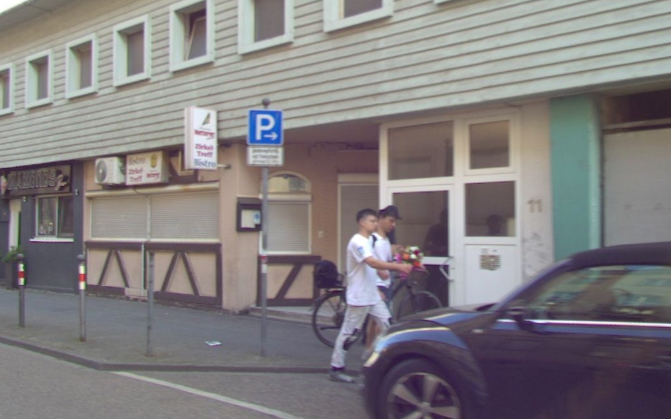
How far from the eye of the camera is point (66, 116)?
47.0 ft

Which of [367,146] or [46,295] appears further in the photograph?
[46,295]

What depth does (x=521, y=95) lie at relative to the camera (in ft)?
24.0

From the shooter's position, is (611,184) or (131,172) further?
(131,172)

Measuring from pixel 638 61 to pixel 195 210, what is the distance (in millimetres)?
8067

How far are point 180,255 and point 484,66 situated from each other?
6.89 m

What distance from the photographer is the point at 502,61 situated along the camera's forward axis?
7.50m

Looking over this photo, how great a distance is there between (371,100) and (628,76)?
3426 millimetres

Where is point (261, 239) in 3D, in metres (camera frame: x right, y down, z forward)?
(-1.28, 0.52, 11.38)

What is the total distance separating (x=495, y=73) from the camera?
7.55m

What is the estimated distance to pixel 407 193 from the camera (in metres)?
8.94

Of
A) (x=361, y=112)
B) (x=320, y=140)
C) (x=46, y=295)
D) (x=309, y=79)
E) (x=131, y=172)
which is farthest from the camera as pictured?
(x=46, y=295)

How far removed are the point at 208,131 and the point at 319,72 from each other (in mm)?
2392

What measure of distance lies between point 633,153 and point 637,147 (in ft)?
0.28

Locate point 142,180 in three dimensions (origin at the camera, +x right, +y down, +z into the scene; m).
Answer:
(-3.71, -0.56, 12.65)

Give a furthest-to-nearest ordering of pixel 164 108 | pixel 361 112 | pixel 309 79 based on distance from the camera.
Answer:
pixel 164 108, pixel 309 79, pixel 361 112

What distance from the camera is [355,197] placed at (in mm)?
11342

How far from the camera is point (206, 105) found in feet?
36.7

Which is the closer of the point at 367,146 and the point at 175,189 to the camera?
the point at 367,146

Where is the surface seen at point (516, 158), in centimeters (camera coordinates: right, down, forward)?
(224, -61, 786)

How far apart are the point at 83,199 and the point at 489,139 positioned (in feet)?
39.0

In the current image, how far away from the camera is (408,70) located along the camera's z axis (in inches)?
330

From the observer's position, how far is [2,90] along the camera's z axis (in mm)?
16838
